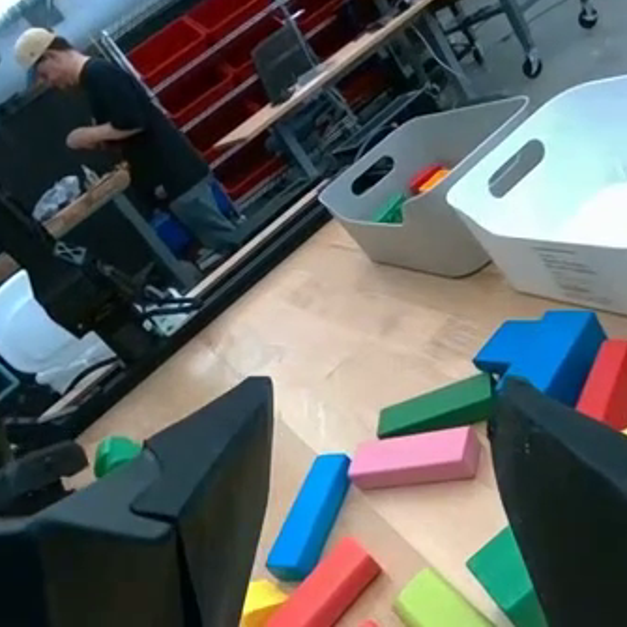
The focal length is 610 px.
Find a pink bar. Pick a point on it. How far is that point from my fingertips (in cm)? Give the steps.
Where the fingertips would meet: at (389, 399), depth ≈ 10.9 cm
Pink bar: at (429, 457), depth ≈ 32.6 cm
Forward = object depth − fingertip depth = 32.6 − 10.9 = 21.7 cm
Right of the fingertips ≈ 4.3 cm
Down from the fingertips ≈ 6.9 cm
Straight-line distance = √(forward² + right² + down²) = √(21.7² + 4.3² + 6.9²) = 23.2 cm
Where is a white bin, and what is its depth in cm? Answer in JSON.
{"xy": [596, 208], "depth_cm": 43.8}
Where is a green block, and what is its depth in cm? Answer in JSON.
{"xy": [459, 405], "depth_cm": 34.9}
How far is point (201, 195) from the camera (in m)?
3.092
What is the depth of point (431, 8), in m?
3.545
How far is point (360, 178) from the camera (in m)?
0.647
